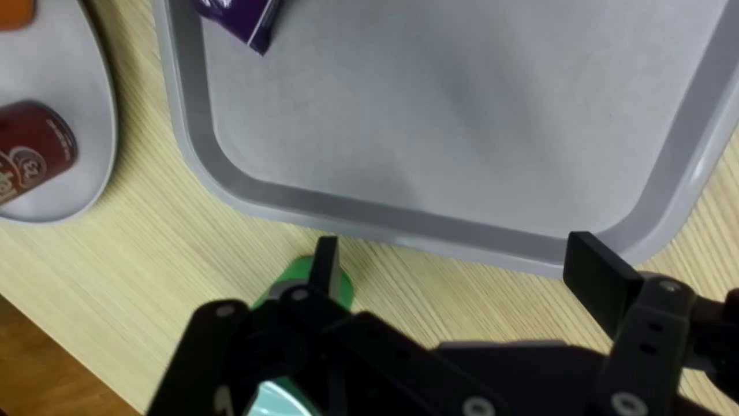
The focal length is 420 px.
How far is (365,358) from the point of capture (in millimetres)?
85

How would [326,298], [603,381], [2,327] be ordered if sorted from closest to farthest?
[603,381] < [326,298] < [2,327]

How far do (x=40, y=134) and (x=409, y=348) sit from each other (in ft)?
1.035

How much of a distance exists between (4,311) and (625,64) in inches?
95.64

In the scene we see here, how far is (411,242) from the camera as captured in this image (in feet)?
0.882

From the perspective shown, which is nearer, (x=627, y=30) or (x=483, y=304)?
(x=627, y=30)

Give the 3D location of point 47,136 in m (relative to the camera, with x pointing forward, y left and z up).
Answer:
(0.290, 0.222, 0.049)

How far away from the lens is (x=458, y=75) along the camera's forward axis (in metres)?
0.231

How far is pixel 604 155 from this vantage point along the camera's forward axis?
9.12 inches

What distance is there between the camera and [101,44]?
0.276 metres

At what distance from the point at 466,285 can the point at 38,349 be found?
2.330 metres

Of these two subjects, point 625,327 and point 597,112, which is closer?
point 625,327

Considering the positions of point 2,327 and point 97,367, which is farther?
point 2,327

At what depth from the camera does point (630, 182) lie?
0.235 meters

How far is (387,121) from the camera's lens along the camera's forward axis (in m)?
0.253

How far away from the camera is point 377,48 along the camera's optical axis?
235 millimetres

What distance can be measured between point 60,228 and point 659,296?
43.0 cm

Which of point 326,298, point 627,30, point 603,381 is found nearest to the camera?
point 603,381

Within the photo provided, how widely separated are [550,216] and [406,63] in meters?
0.124

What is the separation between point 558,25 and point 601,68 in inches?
1.22

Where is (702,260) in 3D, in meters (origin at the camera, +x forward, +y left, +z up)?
(0.246, -0.192, -0.031)

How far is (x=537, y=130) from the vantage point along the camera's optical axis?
0.769 ft

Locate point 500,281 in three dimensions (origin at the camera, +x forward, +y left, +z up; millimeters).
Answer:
(284, -86, -49)
